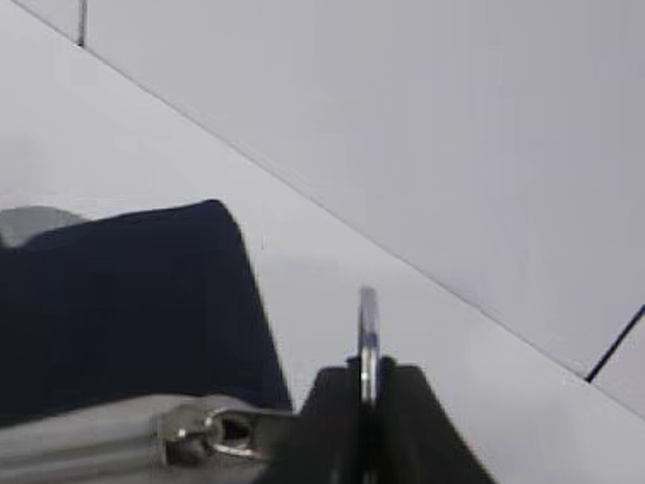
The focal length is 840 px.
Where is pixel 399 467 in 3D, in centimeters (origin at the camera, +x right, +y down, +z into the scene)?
(0.8, 2.4, 8.9)

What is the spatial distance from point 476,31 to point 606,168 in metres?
0.098

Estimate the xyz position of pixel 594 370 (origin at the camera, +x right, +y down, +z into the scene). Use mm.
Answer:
(161, 76, 489)

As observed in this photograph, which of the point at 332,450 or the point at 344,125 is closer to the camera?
the point at 332,450

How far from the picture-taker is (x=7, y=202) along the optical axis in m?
0.493

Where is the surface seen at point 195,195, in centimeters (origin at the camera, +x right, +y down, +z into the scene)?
(-8.0, -2.9, 53.9)

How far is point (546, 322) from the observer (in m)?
0.493

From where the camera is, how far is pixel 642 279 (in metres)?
0.443

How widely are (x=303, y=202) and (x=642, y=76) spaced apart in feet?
0.782

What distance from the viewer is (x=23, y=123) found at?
54.8 centimetres

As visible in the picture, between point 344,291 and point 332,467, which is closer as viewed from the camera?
point 332,467

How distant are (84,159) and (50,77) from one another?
0.088 m

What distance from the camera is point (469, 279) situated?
515 mm

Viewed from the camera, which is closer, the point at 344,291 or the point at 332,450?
the point at 332,450

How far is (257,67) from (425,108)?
0.122 m

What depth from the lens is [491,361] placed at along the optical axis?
489mm

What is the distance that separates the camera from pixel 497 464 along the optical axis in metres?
0.436

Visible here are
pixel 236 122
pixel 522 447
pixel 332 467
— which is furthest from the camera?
pixel 236 122

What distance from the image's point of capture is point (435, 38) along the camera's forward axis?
453 mm

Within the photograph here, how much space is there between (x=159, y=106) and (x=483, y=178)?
0.245m

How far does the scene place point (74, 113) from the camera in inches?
22.33

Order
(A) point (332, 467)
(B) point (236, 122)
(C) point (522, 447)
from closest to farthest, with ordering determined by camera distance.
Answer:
1. (A) point (332, 467)
2. (C) point (522, 447)
3. (B) point (236, 122)

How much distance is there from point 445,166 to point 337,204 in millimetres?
91
